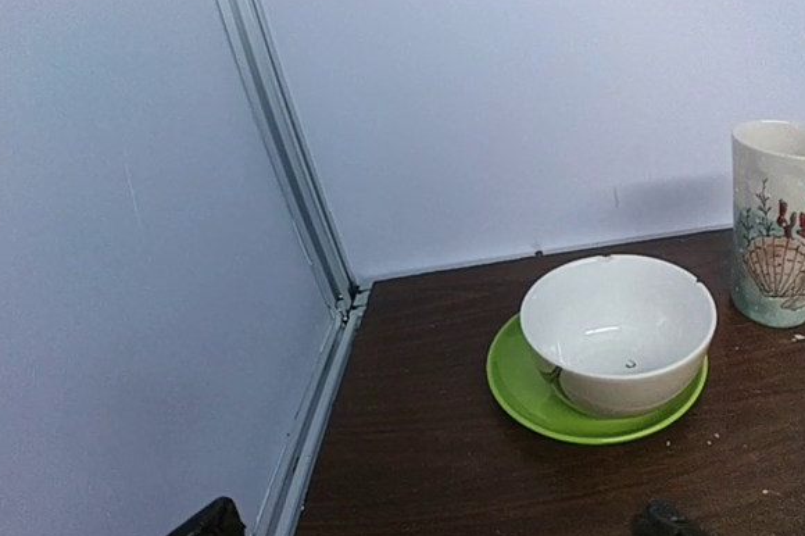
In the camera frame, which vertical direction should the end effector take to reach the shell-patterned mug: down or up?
Up
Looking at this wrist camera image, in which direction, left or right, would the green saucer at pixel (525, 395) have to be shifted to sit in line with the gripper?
Left
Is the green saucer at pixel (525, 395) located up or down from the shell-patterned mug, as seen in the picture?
Down
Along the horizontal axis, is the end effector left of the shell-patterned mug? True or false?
True
